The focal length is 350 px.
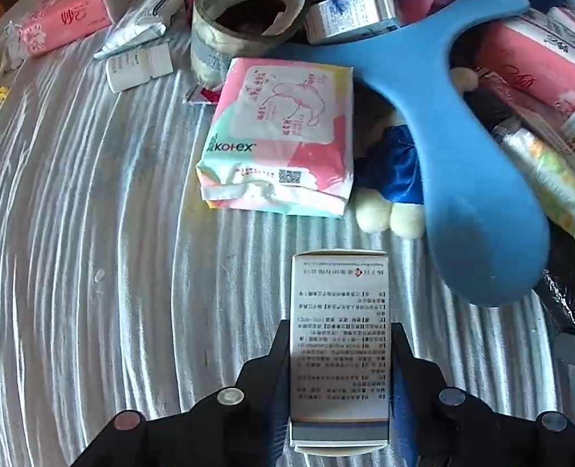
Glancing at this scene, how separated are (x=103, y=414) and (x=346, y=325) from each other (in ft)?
0.400

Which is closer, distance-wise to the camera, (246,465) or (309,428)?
(246,465)

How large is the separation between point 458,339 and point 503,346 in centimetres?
2.4

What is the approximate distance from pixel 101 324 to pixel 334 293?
113 mm

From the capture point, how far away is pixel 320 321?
103mm

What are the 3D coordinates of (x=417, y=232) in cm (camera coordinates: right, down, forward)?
(5.8, 0.0, 14.8)

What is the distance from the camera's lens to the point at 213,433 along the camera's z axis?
2.59 inches

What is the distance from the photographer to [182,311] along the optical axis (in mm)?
142

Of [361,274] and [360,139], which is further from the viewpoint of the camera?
[360,139]

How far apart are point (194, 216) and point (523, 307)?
0.535 feet

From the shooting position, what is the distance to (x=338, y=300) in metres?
0.105

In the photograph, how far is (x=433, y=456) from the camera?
5.9 centimetres

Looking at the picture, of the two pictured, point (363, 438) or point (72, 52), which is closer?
point (363, 438)

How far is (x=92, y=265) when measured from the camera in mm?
154

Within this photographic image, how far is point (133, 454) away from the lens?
59 millimetres

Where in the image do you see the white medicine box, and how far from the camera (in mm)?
(340, 347), 100 mm

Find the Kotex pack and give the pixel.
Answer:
[281,137]

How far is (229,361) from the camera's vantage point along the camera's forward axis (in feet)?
0.441

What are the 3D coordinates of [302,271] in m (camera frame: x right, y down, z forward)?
(0.005, 0.012, 0.109)
